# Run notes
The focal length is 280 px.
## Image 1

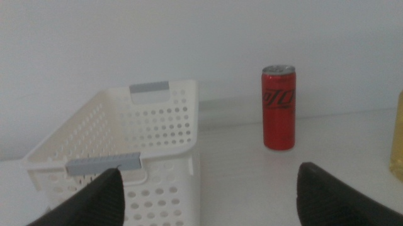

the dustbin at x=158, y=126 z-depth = 54.4 centimetres.
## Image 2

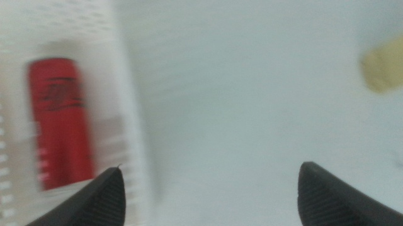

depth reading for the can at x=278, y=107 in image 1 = 46.6 centimetres.
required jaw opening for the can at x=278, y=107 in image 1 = 5.3 centimetres.
